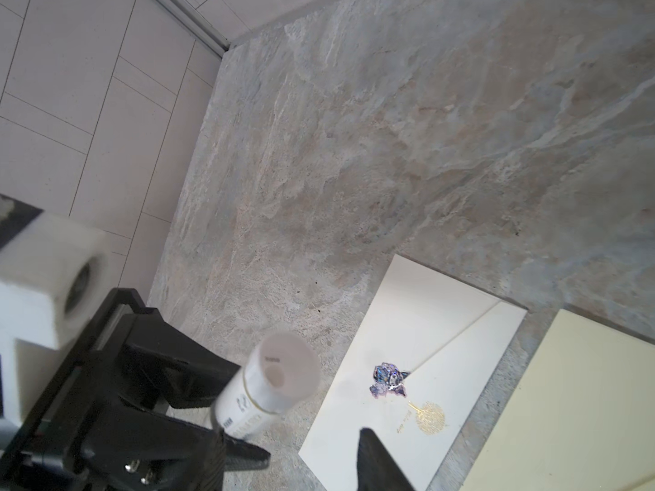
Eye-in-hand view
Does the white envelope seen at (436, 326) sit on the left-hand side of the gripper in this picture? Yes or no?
No.
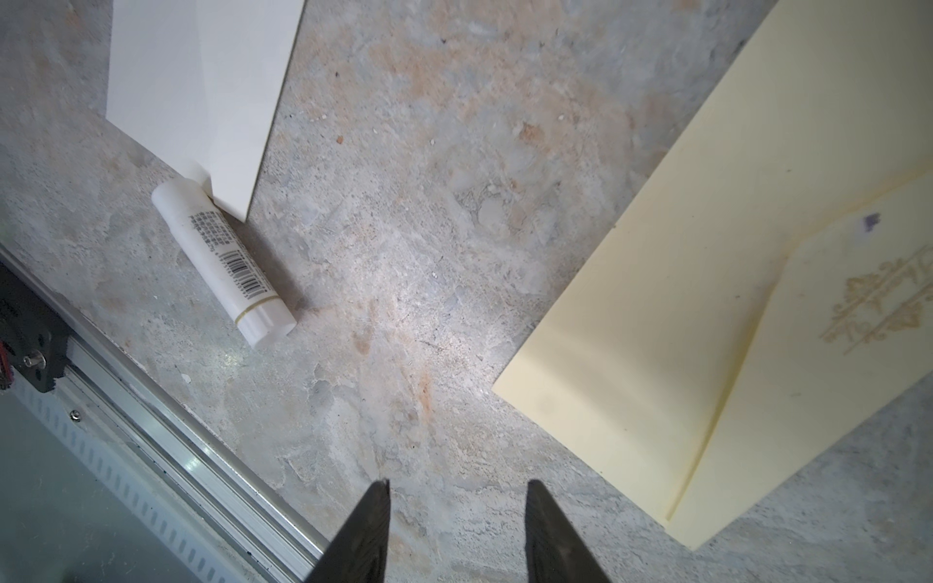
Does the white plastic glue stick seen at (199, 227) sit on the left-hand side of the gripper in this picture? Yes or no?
Yes.
